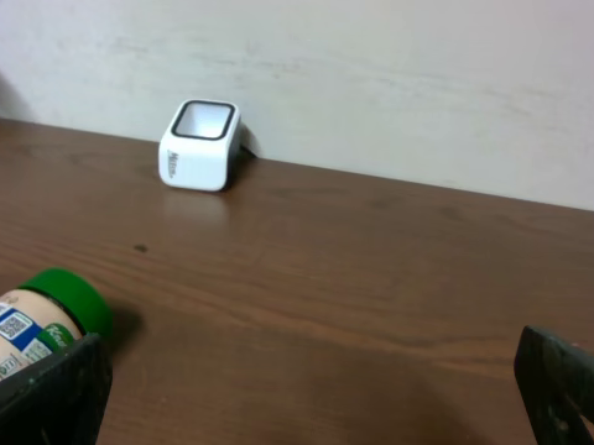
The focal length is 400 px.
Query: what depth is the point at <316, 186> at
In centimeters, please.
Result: 56.1 cm.
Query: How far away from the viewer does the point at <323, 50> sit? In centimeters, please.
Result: 53.2 cm.
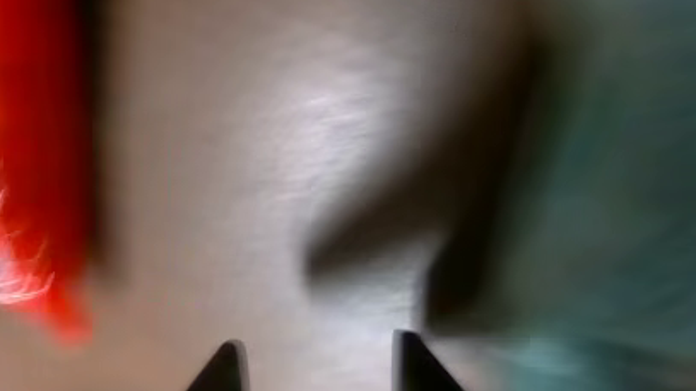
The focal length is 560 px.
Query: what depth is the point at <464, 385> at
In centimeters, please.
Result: 10.5 cm.
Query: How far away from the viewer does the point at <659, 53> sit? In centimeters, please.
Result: 7.2 cm.
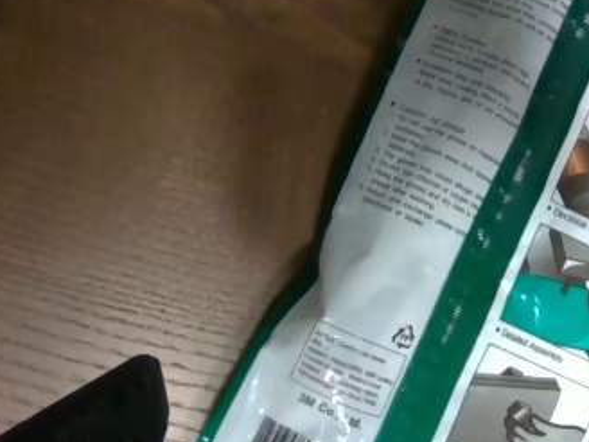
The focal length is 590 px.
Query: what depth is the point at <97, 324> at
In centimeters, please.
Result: 22.3 cm.
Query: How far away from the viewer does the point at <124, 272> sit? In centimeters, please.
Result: 22.2 cm.
